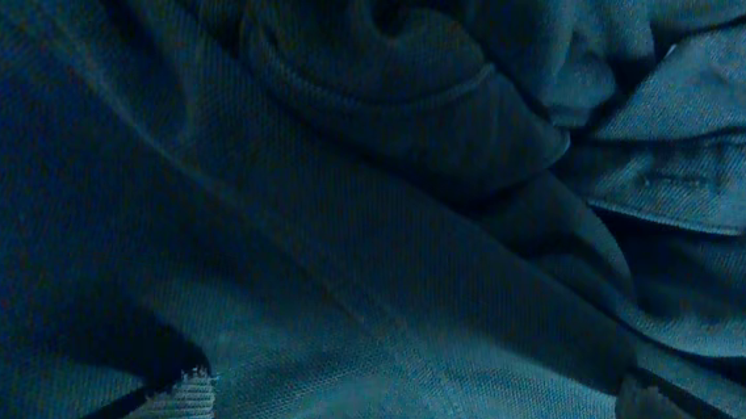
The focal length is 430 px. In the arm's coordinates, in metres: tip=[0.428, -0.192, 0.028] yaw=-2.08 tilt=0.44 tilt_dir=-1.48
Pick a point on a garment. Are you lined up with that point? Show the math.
Garment: pixel (410, 283)
Spot straight below the gripper: (394, 372)
Offset right in the picture ≈ 0.002 m
Offset up in the picture ≈ 0.023 m
Picture right, in the arm's axes = (cos(yaw), sin(yaw)) = (cos(-2.08), sin(-2.08)) = (-0.487, -0.873)
Picture up, in the arm's axes = (-sin(yaw), cos(yaw)) = (0.873, -0.487)
Move = offset right × picture right + offset up × picture up = 0.002 × (-0.487, -0.873) + 0.023 × (0.873, -0.487) = (0.019, -0.013) m
New position = tip + move = (0.428, -0.192) + (0.019, -0.013) = (0.447, -0.205) m
Length of the move = √(0.019² + (-0.013)²) = 0.023 m
Lined up (within 0.02 m)? 0.023 ≥ 0.02, so no
